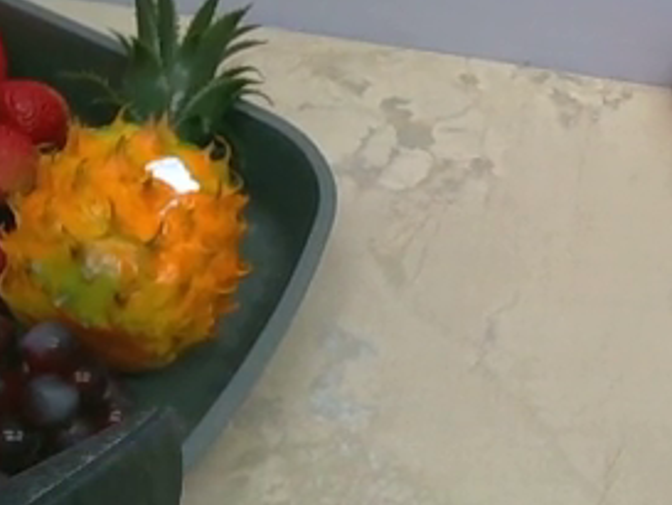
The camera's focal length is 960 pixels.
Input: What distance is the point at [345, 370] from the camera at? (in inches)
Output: Seen from the camera, the point at [345, 370] lies at a depth of 19.4 in.
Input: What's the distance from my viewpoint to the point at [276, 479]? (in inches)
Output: The range from the camera to the point at [276, 479] is 17.7 in.
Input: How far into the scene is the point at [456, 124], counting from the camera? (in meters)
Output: The range from the camera to the point at [456, 124] is 0.625 m.
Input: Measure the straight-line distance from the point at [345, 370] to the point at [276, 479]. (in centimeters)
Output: Taking depth into account, the point at [345, 370] and the point at [276, 479] are 7.0 cm apart.
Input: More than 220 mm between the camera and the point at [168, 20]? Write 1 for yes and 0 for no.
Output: 1
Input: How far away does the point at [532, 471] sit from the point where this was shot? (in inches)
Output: The distance from the camera to the point at [532, 471] is 18.6 in.
